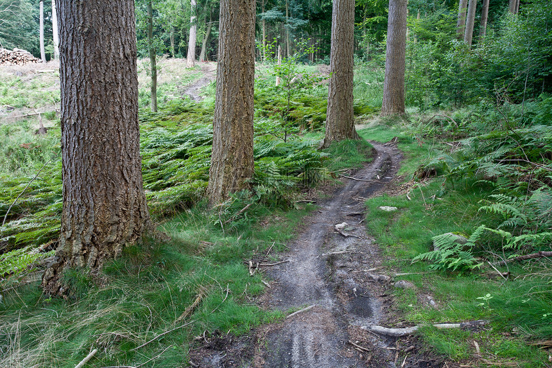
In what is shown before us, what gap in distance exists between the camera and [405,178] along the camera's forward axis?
7125 mm

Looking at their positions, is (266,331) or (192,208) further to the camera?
(192,208)

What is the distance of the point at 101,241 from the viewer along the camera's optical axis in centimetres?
369

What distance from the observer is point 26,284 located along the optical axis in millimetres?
3840

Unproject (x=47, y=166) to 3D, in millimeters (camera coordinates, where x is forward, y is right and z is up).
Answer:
(11617, -8299, 630)

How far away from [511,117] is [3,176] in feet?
47.0

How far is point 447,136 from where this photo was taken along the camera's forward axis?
30.6 feet

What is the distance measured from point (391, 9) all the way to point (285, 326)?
13.3 metres

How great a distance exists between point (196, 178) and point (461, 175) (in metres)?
5.07

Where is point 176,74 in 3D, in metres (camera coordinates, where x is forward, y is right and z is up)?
(30.16, -9.42, 10.36)

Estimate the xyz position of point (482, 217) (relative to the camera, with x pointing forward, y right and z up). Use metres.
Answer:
(4.28, 2.77, -0.45)

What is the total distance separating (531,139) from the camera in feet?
16.7

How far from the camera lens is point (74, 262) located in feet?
11.9

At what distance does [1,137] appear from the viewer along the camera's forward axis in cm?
1585

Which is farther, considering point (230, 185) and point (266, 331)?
point (230, 185)

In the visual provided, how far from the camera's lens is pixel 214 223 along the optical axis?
5.23 m

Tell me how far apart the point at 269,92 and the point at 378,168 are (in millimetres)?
9638

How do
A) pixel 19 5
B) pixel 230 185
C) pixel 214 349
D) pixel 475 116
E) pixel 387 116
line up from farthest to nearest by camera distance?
pixel 19 5 > pixel 387 116 > pixel 475 116 > pixel 230 185 > pixel 214 349

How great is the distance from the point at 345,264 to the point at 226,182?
2.65 metres

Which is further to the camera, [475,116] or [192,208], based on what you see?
[475,116]

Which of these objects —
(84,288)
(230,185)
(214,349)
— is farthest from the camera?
(230,185)

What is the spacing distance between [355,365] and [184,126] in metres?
12.4

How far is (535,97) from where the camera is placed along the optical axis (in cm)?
891
